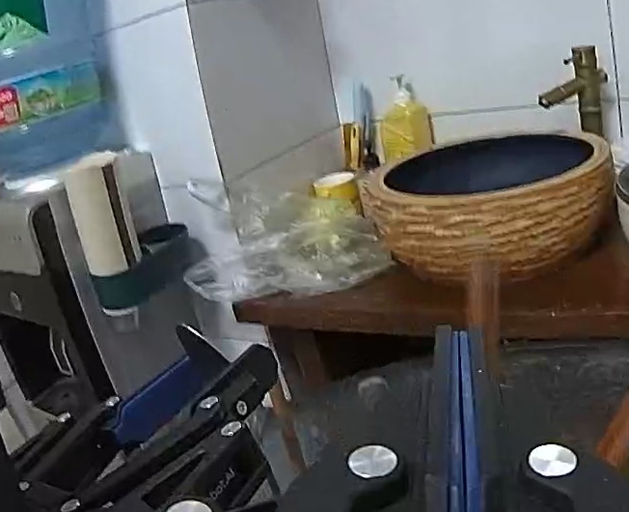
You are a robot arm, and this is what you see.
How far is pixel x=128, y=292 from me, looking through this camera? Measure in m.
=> 0.903 meters
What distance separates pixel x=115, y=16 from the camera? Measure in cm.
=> 96.8 centimeters
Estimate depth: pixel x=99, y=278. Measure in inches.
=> 35.2 inches
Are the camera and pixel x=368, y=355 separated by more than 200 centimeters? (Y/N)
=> N
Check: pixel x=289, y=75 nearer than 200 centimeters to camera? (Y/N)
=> Y
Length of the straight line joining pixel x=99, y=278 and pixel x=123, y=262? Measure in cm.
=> 5.2 centimeters
